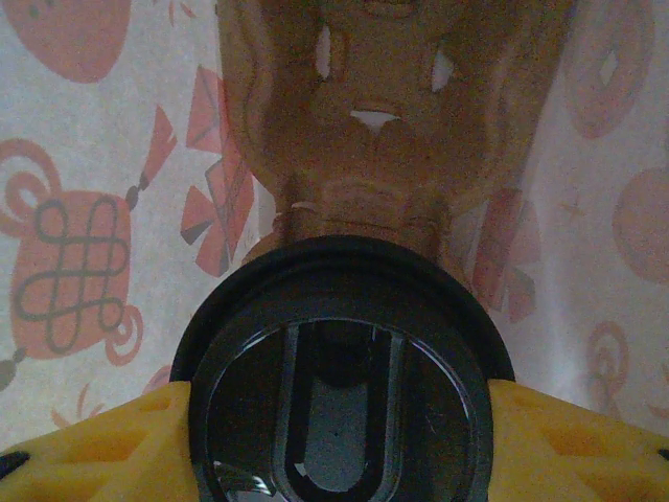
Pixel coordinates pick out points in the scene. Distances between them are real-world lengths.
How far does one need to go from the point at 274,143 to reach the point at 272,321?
3.05 inches

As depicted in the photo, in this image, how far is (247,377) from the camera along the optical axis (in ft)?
0.26

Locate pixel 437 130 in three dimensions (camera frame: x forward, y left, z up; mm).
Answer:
(135, -34, 40)

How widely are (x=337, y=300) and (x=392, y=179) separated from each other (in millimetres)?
67

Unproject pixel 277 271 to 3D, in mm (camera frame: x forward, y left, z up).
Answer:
(87, 12, -4)

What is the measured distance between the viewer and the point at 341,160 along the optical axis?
0.441ft

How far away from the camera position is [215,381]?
0.08 m

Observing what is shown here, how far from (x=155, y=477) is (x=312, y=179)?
0.10 metres

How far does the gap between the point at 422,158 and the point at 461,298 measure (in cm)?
6.2

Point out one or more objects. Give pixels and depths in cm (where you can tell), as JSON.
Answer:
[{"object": "red-and-white printed paper bag", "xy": [85, 209]}, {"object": "takeout coffee", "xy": [340, 357], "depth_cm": 8.2}, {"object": "brown moulded cardboard cup carrier", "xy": [387, 126], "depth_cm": 13.6}]

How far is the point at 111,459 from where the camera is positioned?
7.1 cm

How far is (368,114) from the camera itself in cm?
13.6

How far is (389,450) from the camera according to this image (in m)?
0.08

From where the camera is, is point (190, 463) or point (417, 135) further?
point (417, 135)

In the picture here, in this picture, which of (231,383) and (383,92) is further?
(383,92)

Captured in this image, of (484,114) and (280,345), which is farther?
(484,114)

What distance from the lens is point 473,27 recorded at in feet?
0.40

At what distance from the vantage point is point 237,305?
0.09 m
